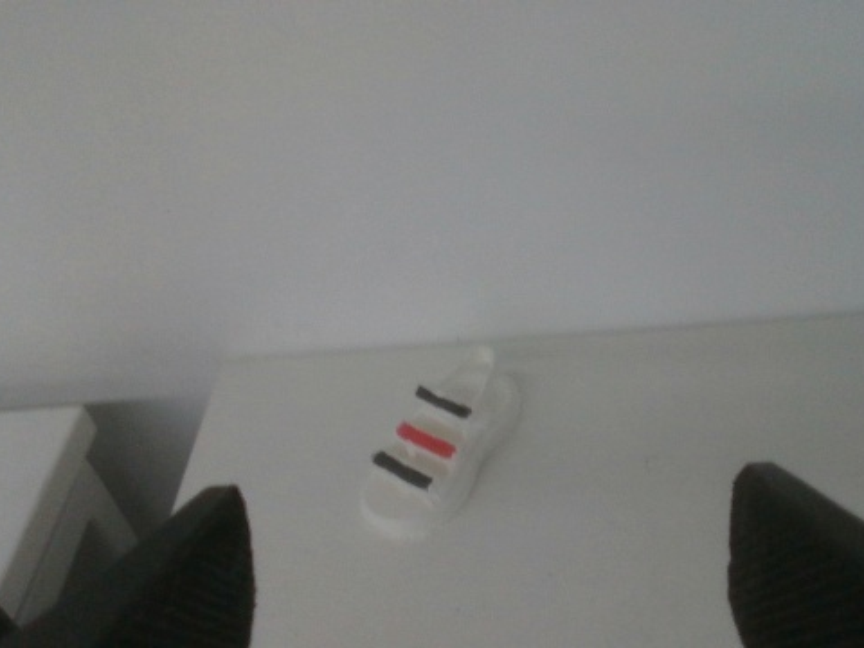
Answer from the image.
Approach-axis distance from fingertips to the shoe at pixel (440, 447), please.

It's 30.8 cm.

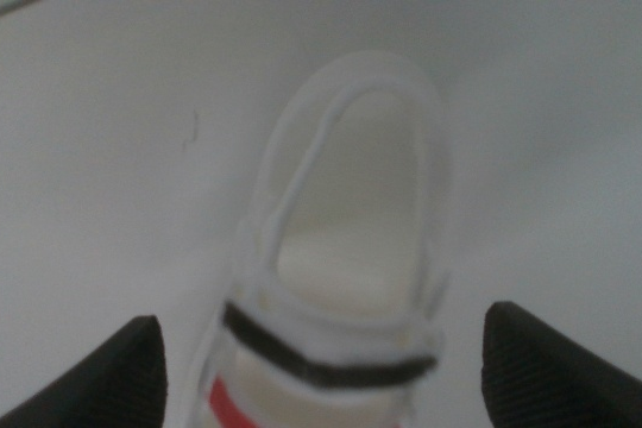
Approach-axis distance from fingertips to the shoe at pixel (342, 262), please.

It's 3.0 cm.

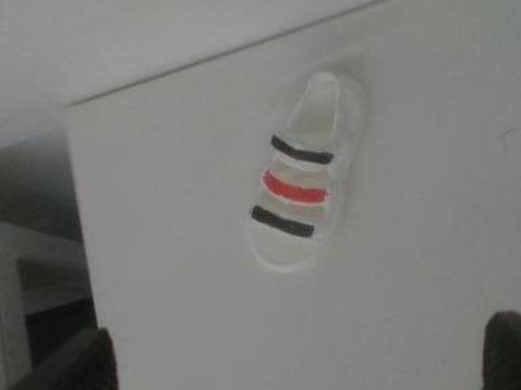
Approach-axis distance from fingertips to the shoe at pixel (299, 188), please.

It's 24.3 cm.

